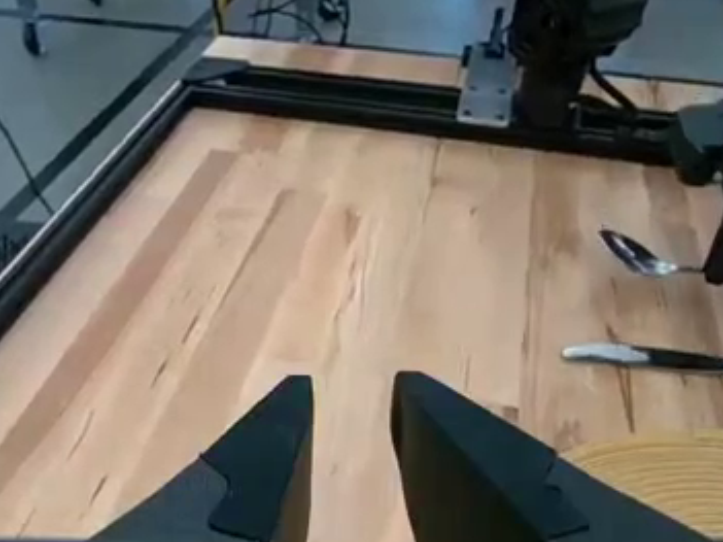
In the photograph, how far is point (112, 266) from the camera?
1.714 ft

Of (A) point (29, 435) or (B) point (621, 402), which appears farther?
(B) point (621, 402)

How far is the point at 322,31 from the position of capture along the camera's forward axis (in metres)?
2.669

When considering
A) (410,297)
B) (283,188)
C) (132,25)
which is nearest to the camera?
(410,297)

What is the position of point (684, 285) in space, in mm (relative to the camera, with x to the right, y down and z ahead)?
(247, 11, 536)

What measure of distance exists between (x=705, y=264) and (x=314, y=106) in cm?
39.2

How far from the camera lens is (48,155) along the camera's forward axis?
6.856 feet

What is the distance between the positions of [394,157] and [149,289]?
0.909ft

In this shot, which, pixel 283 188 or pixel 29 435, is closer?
pixel 29 435

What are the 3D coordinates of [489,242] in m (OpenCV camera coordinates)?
(0.104, -0.024, 0.566)

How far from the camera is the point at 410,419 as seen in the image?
0.093 m

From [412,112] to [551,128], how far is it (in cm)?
13.5

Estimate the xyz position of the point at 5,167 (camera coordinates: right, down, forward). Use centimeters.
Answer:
(-113.6, -33.0, 203.0)

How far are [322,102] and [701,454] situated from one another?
0.473 metres

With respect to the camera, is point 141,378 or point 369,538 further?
point 141,378

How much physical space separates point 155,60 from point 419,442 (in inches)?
110.63

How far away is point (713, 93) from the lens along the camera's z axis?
2.498 feet

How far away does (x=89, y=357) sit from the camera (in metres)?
0.451

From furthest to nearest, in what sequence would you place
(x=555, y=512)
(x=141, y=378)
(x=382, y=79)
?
(x=382, y=79), (x=141, y=378), (x=555, y=512)

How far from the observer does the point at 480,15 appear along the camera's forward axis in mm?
3065

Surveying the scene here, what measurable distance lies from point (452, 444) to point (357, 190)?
1.779 feet

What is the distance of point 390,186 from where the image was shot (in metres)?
0.620

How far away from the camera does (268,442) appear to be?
77 millimetres
